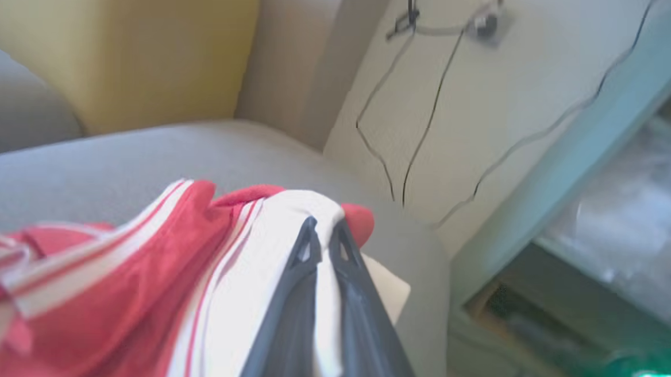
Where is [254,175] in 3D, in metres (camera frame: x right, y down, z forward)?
(-0.128, -0.020, 0.436)

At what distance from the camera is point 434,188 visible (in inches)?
30.64

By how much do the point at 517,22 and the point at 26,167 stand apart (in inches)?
34.52

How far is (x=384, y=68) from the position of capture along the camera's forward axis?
727 millimetres

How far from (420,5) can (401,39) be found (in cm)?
8.7

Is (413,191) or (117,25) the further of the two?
(413,191)

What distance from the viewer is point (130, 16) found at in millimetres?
375

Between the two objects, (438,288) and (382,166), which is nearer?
(438,288)

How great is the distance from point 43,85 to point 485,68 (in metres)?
0.91

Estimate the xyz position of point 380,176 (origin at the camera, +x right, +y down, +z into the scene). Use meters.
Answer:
(0.128, -0.036, 0.824)

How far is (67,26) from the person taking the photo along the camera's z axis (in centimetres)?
40.0

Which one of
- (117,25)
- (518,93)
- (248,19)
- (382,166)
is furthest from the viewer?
(382,166)

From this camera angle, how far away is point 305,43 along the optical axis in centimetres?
54.1

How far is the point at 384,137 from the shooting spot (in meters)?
0.78

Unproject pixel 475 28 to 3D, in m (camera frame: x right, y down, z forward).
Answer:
(0.325, -0.369, 0.639)

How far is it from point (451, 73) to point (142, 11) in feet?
2.11

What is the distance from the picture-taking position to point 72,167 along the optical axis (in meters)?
0.30

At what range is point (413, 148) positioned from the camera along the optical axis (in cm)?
76.4

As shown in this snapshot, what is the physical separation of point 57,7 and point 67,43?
0.06 metres

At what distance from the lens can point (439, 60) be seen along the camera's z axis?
681mm

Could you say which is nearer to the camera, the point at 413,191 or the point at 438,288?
the point at 438,288

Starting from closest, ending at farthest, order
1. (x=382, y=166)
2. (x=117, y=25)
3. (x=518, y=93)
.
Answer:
(x=117, y=25) → (x=518, y=93) → (x=382, y=166)

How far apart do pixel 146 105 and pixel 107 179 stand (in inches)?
8.27
